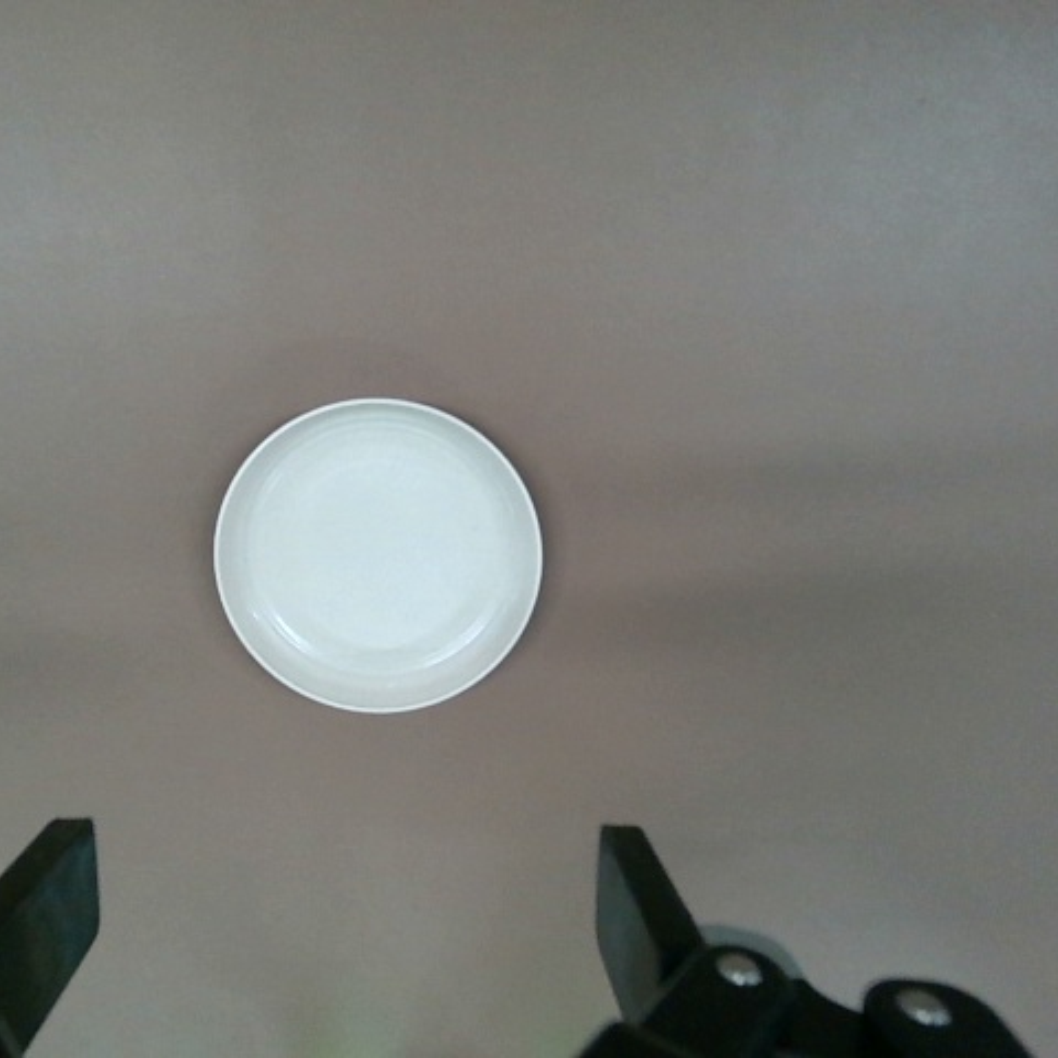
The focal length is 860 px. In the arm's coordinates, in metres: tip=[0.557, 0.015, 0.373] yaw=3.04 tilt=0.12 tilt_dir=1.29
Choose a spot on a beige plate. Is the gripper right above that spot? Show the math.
Beige plate: at (378, 556)
Where the gripper would land: (399, 492)
Error right in the image ≈ -0.014 m
Error up in the image ≈ -0.042 m
Image right, in the arm's axes = (cos(yaw), sin(yaw)) = (cos(3.04), sin(3.04)) = (-0.995, 0.101)
Image up, in the arm's axes = (-sin(yaw), cos(yaw)) = (-0.101, -0.995)
Move = error right * image right + error up * image up = -0.014 * (-0.995, 0.101) + (-0.042) * (-0.101, -0.995) = (0.018, 0.040) m
New position = tip + move = (0.557, 0.015) + (0.018, 0.040) = (0.575, 0.055) m
Distance to move = sqrt(0.018^2 + 0.040^2) = 0.044 m
Lined up (within 0.02 m)? 0.044 >= 0.02, so no
